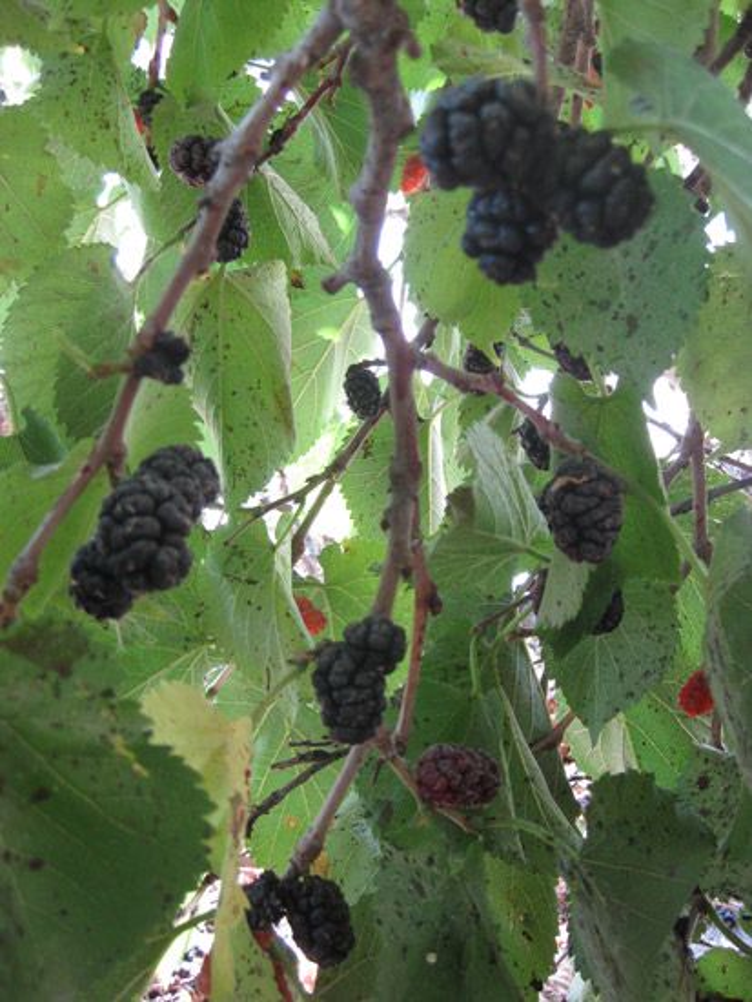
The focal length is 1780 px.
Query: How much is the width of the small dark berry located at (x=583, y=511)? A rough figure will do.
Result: A gripper closing on the small dark berry located at (x=583, y=511) needs an opening of about 2 centimeters.
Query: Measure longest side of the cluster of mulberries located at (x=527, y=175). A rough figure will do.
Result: The maximum extent of the cluster of mulberries located at (x=527, y=175) is roughly 4 centimeters.
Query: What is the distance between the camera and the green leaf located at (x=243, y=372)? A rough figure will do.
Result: The camera's distance to the green leaf located at (x=243, y=372) comes out to 56 centimeters.
